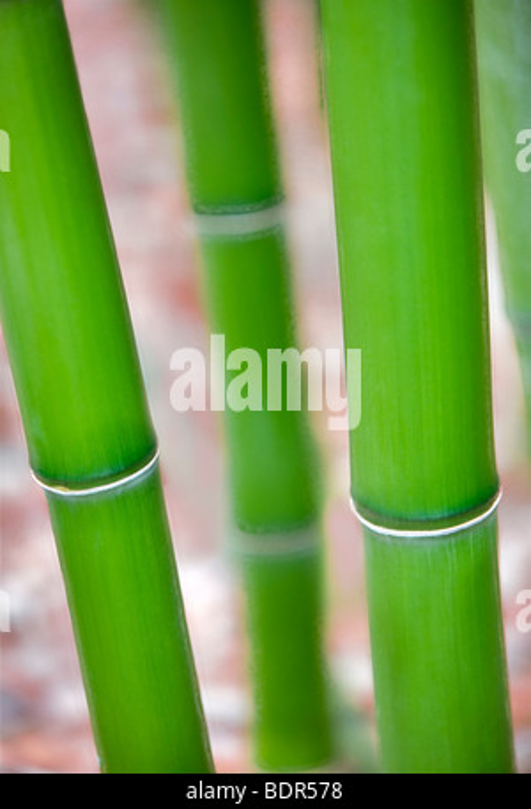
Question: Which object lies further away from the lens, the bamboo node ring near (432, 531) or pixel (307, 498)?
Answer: I think pixel (307, 498).

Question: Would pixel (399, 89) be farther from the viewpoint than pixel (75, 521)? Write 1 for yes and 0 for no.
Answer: 0

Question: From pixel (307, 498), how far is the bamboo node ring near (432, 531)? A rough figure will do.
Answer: They're about 175 mm apart.

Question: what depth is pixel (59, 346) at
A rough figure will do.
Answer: About 539 mm.

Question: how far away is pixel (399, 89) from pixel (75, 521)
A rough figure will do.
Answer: Looks like 187 mm.

